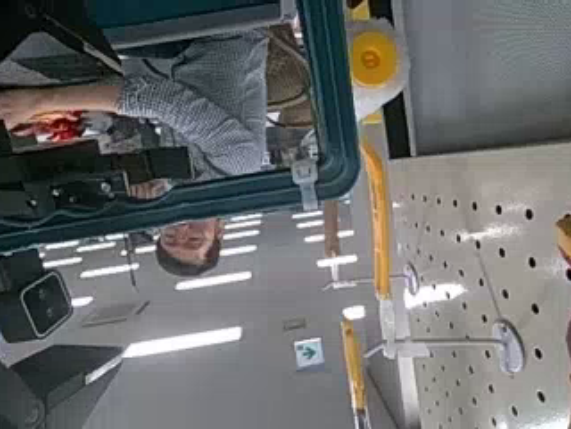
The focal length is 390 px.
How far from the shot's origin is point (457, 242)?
30.8cm

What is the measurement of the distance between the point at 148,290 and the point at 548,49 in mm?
3756

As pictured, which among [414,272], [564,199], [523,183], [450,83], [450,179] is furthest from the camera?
[414,272]

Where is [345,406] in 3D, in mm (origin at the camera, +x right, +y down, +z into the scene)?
(449, 1438, 2845)

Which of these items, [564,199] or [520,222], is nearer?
[564,199]

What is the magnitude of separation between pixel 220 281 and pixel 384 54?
140.31 inches

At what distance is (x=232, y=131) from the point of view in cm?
101.4

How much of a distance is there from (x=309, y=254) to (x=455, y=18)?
3.462 metres

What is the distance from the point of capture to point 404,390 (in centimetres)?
219.8

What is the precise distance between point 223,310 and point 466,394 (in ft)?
10.664

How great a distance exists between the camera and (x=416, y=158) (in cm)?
36.4

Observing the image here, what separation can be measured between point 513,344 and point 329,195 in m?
0.205

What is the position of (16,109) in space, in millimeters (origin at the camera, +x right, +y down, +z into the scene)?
(-534, -209, 799)

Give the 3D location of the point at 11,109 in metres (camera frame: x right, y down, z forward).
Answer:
(-0.542, -0.207, 0.795)

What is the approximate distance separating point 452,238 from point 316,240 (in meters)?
3.535

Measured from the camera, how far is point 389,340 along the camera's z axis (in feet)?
0.810

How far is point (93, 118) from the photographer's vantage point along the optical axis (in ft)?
3.554

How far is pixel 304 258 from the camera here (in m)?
3.715

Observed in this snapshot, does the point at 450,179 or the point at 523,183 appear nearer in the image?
the point at 523,183

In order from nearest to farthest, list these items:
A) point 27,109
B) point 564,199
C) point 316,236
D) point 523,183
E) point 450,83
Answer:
point 564,199 < point 523,183 < point 450,83 < point 27,109 < point 316,236

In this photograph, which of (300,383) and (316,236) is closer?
(300,383)

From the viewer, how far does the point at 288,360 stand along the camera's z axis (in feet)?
10.195

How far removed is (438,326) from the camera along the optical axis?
373mm
